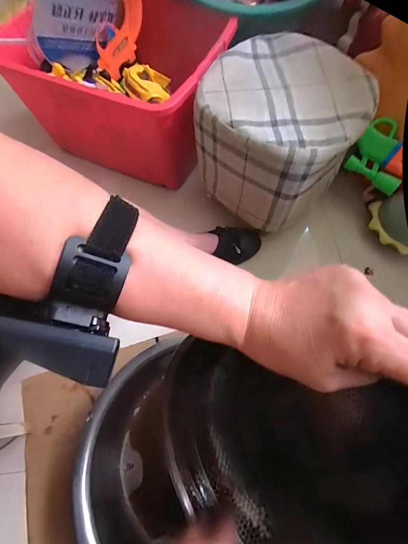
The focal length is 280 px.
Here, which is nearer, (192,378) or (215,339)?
(215,339)

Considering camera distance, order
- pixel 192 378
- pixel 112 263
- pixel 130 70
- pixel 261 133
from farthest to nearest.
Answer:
1. pixel 130 70
2. pixel 261 133
3. pixel 192 378
4. pixel 112 263

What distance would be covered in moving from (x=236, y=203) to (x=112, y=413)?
467 millimetres

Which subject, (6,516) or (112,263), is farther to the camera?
(6,516)

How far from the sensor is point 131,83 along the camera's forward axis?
0.55m

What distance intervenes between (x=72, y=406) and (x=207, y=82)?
634mm

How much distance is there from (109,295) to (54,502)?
20.13 inches

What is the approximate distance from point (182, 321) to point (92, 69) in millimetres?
679

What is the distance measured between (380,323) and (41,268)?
184mm

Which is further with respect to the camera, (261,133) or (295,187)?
(295,187)

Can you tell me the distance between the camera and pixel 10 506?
0.48m

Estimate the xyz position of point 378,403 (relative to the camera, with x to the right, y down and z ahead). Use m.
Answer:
(0.260, 0.197, 0.416)

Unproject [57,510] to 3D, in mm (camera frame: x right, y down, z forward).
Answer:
(-239, 388, 453)

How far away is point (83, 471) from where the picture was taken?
400 millimetres

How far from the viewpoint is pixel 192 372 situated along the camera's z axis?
348 mm

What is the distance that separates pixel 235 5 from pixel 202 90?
0.22 m

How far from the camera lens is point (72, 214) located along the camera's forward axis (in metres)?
0.16

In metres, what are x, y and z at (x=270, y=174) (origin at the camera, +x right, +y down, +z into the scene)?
(0.110, -0.160, 0.459)

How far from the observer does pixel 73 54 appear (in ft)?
2.08

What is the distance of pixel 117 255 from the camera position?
0.16 m

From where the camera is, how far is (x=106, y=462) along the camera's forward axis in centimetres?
48.6

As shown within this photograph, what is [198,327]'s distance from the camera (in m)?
0.18

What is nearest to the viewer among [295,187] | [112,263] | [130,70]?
[112,263]
